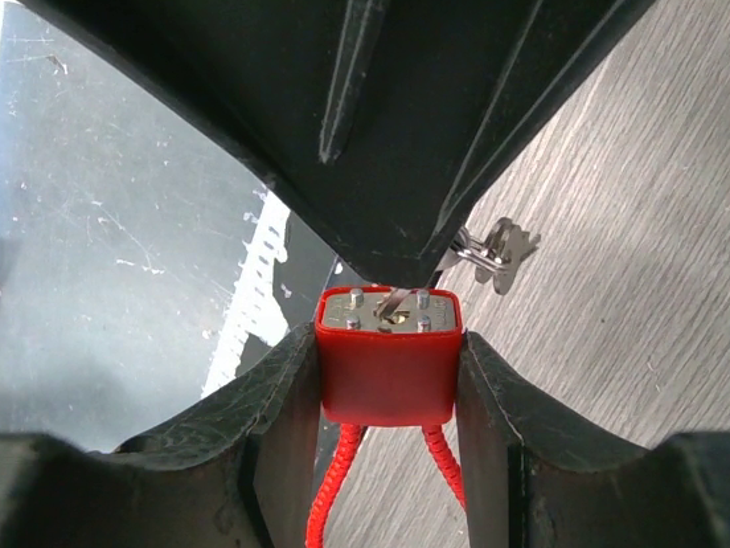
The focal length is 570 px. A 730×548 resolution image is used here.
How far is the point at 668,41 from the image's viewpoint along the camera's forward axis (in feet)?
0.80

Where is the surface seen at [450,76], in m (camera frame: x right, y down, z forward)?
(0.011, -0.025, 0.070)

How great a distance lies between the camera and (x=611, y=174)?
0.869ft

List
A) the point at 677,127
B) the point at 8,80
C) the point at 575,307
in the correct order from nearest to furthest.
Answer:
the point at 677,127, the point at 575,307, the point at 8,80

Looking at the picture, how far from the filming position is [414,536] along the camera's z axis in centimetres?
35.9

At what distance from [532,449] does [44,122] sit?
0.54 metres

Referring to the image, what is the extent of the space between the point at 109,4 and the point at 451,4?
37 millimetres

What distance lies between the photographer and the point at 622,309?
271mm

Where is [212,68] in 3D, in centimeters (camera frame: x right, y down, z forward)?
(-1.9, -2.5, 7.1)

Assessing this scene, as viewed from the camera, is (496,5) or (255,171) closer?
(496,5)

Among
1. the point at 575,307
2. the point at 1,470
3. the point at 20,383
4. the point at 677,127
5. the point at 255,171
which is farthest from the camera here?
the point at 20,383

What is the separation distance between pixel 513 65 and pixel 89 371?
0.54m

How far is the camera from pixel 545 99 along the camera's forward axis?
2.72 inches

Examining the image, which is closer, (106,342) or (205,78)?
(205,78)

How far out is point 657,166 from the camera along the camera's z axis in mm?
253

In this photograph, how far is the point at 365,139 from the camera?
79 millimetres

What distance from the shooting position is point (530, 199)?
0.29 meters

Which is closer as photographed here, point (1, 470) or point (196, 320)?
point (1, 470)

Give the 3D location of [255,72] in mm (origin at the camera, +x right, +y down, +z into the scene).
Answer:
(-13, -25, 71)

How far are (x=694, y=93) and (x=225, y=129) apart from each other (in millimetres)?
240

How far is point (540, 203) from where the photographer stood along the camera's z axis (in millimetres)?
285

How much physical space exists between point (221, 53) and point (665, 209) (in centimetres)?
24.2

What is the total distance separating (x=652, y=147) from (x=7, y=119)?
540 mm
